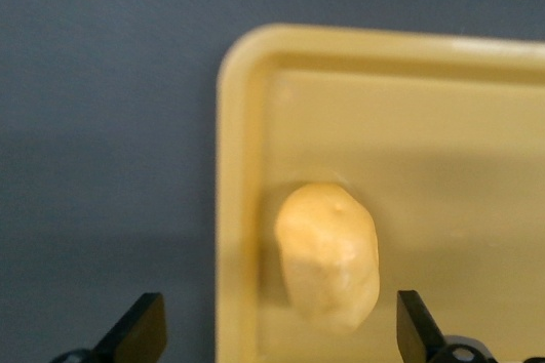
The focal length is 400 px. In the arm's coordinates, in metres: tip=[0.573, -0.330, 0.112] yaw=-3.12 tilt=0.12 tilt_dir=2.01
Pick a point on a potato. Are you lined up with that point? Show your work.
Potato: pixel (325, 232)
Spot straight below the gripper: (283, 247)
Gap right in the picture ≈ 0.024 m
Gap up in the picture ≈ 0.011 m
Picture right, in the arm's axes = (cos(yaw), sin(yaw)) = (cos(-3.12), sin(-3.12)) = (-1.000, -0.022)
Picture up, in the arm's axes = (-sin(yaw), cos(yaw)) = (0.022, -1.000)
Move = gap right * picture right + gap up * picture up = 0.024 * (-1.000, -0.022) + 0.011 * (0.022, -1.000) = (-0.024, -0.012) m
Goal = tip + move = (0.573, -0.330) + (-0.024, -0.012) = (0.549, -0.342) m
Length of the move = sqrt((-0.024)^2 + (-0.012)^2) = 0.027 m
Lined up (within 0.02 m)? 0.027 >= 0.02, so no
